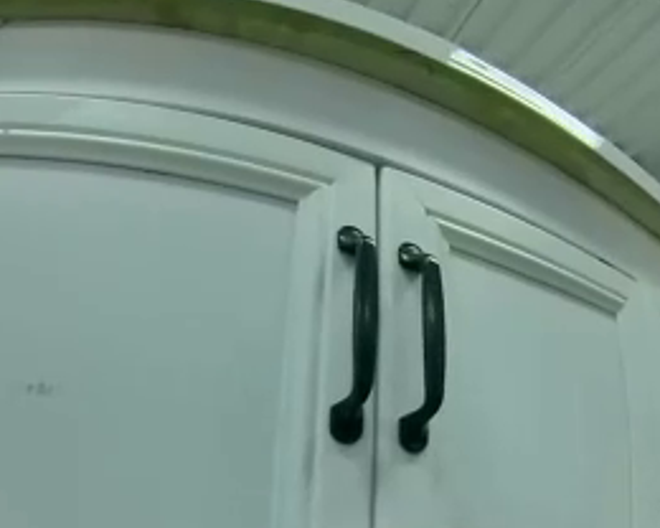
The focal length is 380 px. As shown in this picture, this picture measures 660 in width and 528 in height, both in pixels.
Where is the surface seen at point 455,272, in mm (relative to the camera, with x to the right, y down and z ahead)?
(83, 3, 255)

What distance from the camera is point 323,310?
0.20 meters

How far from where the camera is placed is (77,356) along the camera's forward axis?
0.15 metres

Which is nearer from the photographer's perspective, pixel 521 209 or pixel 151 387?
pixel 151 387

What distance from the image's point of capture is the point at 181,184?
22.1 cm

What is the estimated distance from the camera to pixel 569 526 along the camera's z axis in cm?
18.9

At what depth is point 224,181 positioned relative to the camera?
0.23m

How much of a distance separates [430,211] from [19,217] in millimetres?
243

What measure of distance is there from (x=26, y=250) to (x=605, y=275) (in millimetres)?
429

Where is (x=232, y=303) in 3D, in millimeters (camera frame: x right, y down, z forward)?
(-49, 18, 192)

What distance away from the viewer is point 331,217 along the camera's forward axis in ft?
0.78

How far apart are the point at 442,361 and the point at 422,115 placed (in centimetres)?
22.1

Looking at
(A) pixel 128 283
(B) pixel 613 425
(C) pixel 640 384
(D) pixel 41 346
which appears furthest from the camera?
(C) pixel 640 384

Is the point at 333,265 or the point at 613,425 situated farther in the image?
the point at 613,425

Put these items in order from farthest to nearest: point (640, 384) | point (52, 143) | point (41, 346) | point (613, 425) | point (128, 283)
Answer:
1. point (640, 384)
2. point (613, 425)
3. point (52, 143)
4. point (128, 283)
5. point (41, 346)

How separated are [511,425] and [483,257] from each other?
0.392ft

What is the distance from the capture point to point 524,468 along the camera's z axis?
0.20 meters

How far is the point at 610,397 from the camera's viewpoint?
10.19 inches

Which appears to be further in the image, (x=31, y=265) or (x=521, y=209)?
(x=521, y=209)

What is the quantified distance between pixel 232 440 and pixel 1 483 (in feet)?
0.35

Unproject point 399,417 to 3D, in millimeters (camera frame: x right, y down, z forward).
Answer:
(37, 77, 184)

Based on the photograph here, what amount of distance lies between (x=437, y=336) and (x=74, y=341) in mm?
174

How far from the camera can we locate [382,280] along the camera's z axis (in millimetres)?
226
